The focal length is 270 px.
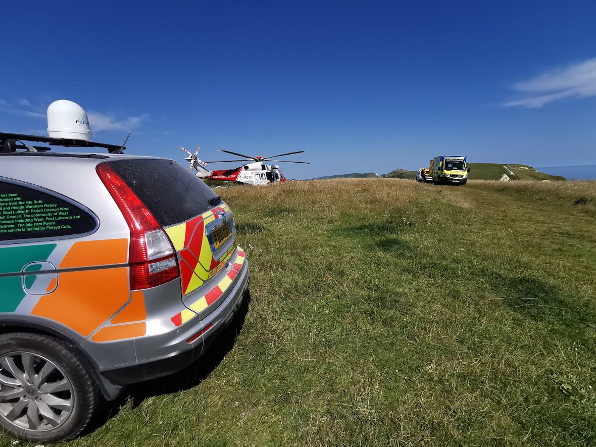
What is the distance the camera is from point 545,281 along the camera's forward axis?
410 centimetres

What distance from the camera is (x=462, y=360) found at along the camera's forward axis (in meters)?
2.57

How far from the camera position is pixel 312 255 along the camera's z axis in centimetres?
545

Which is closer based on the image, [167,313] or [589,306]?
[167,313]

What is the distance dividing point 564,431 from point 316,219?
7189 mm

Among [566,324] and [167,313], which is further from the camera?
[566,324]

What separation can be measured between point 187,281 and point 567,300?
4.72 meters

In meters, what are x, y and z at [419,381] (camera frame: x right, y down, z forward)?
(1.08, 1.40, 2.37)

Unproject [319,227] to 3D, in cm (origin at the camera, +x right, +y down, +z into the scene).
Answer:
(63, 11, 786)

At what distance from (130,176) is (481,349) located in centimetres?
362

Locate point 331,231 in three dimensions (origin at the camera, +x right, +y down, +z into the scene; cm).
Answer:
(91, 23, 738)

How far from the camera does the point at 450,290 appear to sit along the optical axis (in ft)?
12.9

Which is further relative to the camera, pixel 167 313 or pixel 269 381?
pixel 269 381

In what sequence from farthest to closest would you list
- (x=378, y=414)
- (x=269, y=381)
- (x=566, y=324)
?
(x=566, y=324) > (x=269, y=381) > (x=378, y=414)

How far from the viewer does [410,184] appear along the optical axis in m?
20.4

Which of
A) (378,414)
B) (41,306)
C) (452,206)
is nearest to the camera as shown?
(41,306)

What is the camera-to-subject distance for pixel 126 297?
1793mm

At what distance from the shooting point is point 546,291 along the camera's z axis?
381cm

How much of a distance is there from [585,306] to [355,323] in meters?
2.97

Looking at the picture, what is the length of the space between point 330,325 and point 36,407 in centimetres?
261

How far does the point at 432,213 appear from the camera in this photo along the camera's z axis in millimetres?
9035

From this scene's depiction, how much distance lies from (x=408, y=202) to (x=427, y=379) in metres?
9.55

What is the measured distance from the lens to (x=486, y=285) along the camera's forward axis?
404 cm
